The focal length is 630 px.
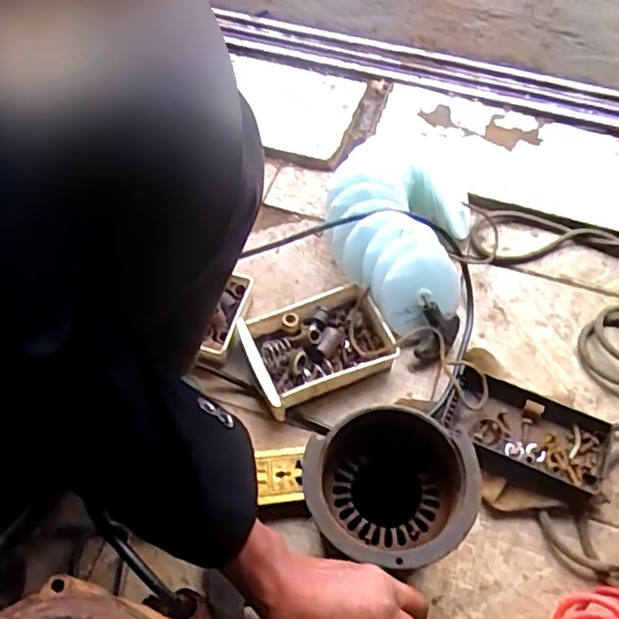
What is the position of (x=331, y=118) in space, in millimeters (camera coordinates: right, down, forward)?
(36, -310, 1017)

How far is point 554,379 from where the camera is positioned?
782 mm

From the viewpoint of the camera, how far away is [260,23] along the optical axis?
1140 mm

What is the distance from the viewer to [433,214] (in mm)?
833

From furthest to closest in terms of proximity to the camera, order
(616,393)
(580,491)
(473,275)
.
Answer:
(473,275) > (616,393) > (580,491)

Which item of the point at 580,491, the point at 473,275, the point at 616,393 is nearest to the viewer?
the point at 580,491

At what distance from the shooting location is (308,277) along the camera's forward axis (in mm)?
863

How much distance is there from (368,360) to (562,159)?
463 millimetres

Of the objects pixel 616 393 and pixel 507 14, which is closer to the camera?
pixel 616 393

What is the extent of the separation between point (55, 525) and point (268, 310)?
357 mm

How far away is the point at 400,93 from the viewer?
103.2 centimetres

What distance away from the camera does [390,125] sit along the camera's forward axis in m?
1.011

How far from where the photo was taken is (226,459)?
0.438m

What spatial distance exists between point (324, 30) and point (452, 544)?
35.85 inches

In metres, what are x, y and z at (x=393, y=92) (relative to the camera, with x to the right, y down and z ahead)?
(0.138, -0.357, 1.035)

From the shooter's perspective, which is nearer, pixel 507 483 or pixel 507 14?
pixel 507 483

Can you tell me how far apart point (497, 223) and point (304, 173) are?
294 millimetres

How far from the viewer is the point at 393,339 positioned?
77.4 cm

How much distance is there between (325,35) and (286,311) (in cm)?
56.7

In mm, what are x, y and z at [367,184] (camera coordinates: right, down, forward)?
(76, -163, 820)

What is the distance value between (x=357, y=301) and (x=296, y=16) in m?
0.629

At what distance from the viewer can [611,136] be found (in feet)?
3.192
